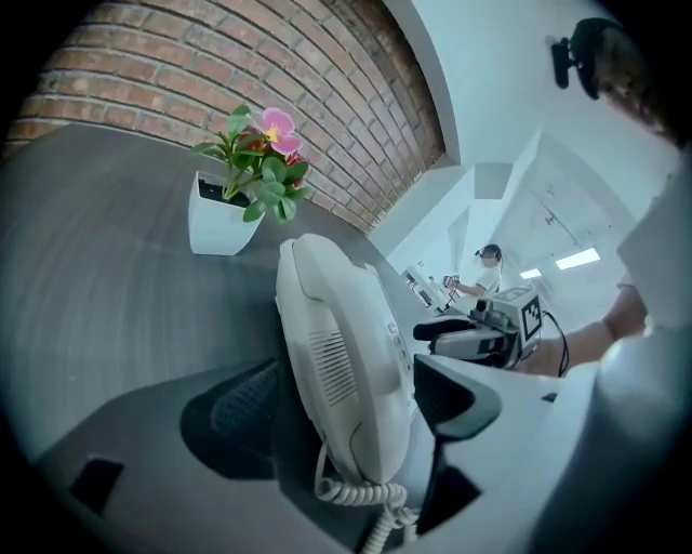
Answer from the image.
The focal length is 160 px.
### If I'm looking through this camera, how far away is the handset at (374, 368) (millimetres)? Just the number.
85

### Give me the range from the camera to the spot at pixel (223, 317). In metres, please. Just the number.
0.118

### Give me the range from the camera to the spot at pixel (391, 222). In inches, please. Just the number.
35.2

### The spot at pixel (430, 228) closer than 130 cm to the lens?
yes

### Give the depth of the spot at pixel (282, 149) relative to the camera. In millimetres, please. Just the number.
113

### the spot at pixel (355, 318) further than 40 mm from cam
yes

